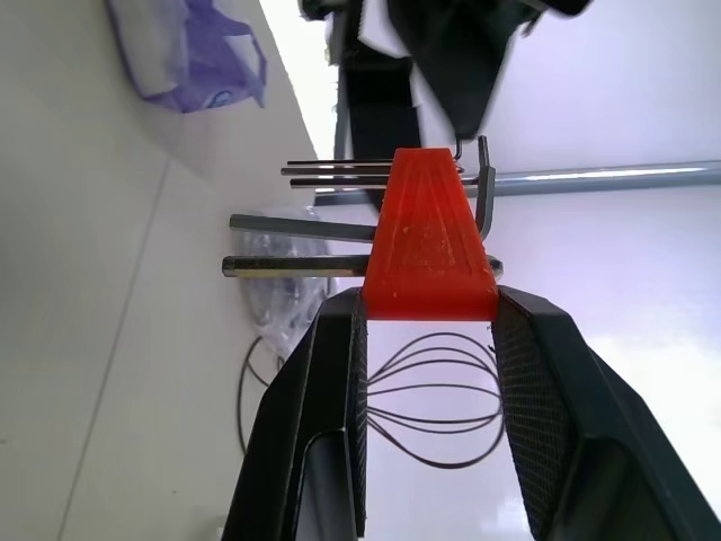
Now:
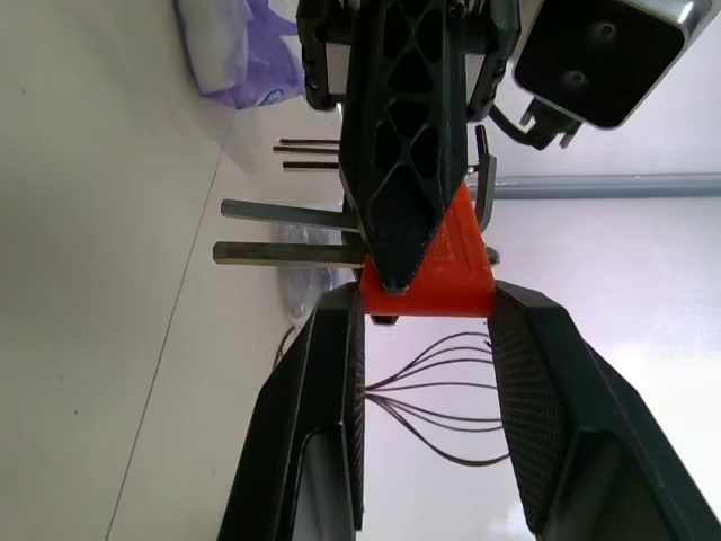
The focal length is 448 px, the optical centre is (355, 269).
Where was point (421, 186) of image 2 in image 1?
moved
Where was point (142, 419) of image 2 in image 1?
[88, 437]
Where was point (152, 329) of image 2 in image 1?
[97, 342]
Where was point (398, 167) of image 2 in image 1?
moved
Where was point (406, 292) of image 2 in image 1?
moved
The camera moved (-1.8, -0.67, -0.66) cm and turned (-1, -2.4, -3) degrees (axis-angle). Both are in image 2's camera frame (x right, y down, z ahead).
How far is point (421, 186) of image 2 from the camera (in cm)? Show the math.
In image 1: it moved, so can't triangulate
Estimated depth ≈ 8.7 cm
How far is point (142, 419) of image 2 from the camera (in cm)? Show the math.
In image 1: (88, 437)
Lens distortion: small
Corrected for the turn = (88, 437) rotated by (1, 2.4, 3) degrees = (106, 411)
Disparity in x = 106 - 142 = -36 px
Pixels from centre = 106 - 355 = -249 px
Depth = (focal length × move right - pixels from centre × move ahead) / disparity = (448 × (-1.8) - (-249) × (-0.66)) / (-36) = (-806.4 - 164.34) / (-36) = -970.74 / (-36) = 27.0 cm
